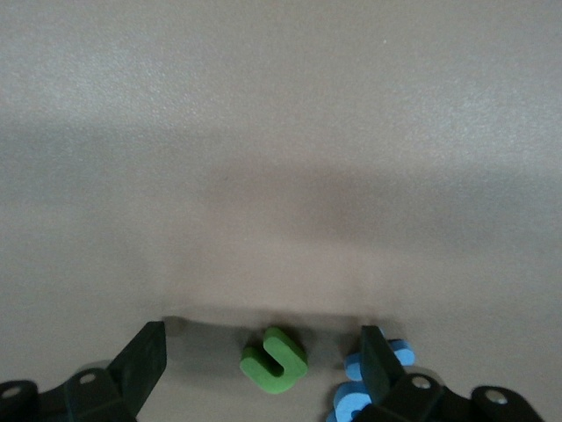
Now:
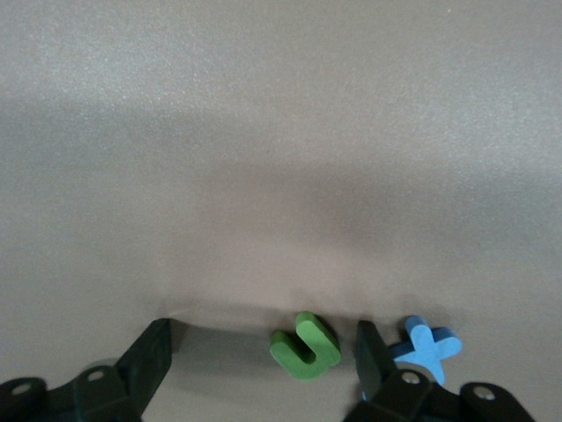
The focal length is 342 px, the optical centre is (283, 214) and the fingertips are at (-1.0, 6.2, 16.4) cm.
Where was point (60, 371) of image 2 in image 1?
[51, 374]
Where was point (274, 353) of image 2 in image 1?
[244, 368]
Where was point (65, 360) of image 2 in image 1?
[56, 363]
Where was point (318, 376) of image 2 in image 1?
[288, 388]
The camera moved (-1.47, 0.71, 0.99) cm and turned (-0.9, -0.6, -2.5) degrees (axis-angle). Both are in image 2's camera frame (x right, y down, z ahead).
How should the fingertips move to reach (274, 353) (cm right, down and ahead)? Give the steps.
Same point in image 1: (244, 368)
Lens distortion: small
Corrected for the turn = (244, 368) rotated by (0.9, 0.6, 2.5) degrees = (241, 360)
Parallax in x = 241 − 274 = -33 px
Pixels from centre = 241 − 283 = -42 px
Depth = (focal length × move right − pixels from centre × move ahead) ÷ parallax = (342 × (-1.47) − (-42) × 0.99) ÷ (-33) = (-502.74 − (-41.58)) ÷ (-33) = -461.16 ÷ (-33) = 14.0 cm
Right of the camera = (x − centre x) × depth ÷ focal length = (274 − 283) × 14.0 ÷ 342 = -0.4 cm
Down from the camera = (y − centre y) × depth ÷ focal length = (353 − 214) × 14.0 ÷ 342 = 5.7 cm
Offset = (right, down, depth) − fingertips = (-0.4, 5.7, 14.0) − (-1.0, 6.2, 16.4) = (0.6, -0.5, -2.4) cm
Between the fingers? yes
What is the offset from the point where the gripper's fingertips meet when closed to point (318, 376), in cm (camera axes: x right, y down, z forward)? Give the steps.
Same point in image 1: (288, 388)
Lens distortion: small
Corrected for the turn = (288, 388) rotated by (0.9, 0.6, 2.5) degrees = (284, 381)
Parallax in x = 284 − 318 = -34 px
Pixels from centre = 284 − 283 = 1 px
Depth = (focal length × move right − pixels from centre × move ahead) ÷ parallax = (342 × (-1.47) − 1 × 0.99) ÷ (-34) = (-502.74 − 0.99) ÷ (-34) = -503.73 ÷ (-34) = 14.8 cm
Right of the camera = (x − centre x) × depth ÷ focal length = (318 − 283) × 14.8 ÷ 342 = 1.5 cm
Down from the camera = (y − centre y) × depth ÷ focal length = (376 − 214) × 14.8 ÷ 342 = 7.0 cm
Offset = (right, down, depth) − fingertips = (1.5, 7.0, 14.8) − (-1.0, 6.2, 16.4) = (2.5, 0.8, -1.6) cm
Between the fingers? maybe
